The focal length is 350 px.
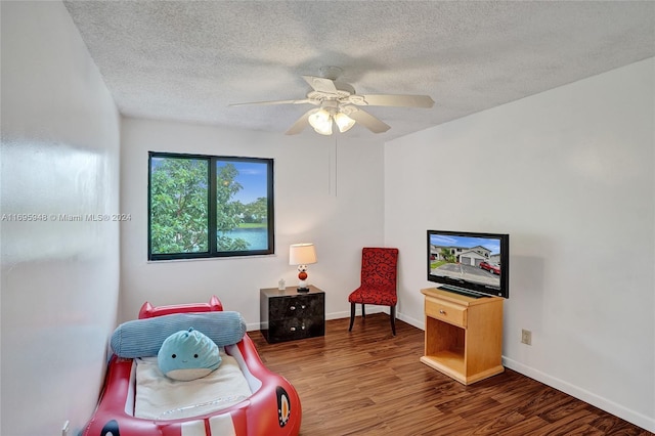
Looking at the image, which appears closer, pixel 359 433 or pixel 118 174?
pixel 359 433

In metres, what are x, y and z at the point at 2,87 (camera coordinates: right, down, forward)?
(-1.02, -0.41, 1.10)

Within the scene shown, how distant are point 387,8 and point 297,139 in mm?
2950

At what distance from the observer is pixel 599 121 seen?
8.70 feet

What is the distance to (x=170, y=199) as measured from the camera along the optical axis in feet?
13.6

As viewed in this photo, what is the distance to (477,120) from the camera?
3.64 m

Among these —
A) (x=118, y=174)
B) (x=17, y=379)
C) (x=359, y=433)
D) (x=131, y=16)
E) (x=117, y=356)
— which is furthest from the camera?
(x=118, y=174)

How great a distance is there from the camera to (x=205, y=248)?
168 inches

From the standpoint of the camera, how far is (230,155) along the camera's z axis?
4.30 m

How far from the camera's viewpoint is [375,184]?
5137mm

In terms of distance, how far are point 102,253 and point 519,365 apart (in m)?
3.68

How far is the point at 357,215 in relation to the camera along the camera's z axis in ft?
16.5

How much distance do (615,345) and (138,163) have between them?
465 centimetres

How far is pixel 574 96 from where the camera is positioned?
2.80m

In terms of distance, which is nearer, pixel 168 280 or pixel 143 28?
pixel 143 28

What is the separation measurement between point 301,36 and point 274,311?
294 centimetres

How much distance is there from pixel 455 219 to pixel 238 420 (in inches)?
118

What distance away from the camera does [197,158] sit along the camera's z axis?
4.21 meters

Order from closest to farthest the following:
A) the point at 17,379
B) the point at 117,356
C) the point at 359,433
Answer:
the point at 17,379 < the point at 359,433 < the point at 117,356

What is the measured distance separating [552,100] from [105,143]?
3695 millimetres

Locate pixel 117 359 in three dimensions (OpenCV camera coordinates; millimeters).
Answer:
(-1648, 1110, 2748)

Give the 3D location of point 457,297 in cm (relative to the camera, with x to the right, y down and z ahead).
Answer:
(120, 73, 322)

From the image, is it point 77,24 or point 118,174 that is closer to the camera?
point 77,24
